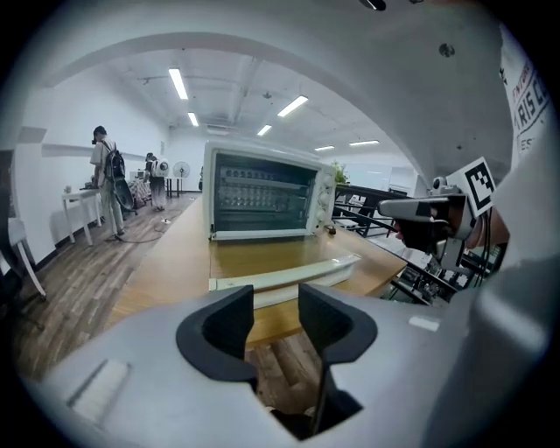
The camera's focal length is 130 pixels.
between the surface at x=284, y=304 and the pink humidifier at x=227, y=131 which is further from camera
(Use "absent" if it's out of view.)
absent
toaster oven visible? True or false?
true
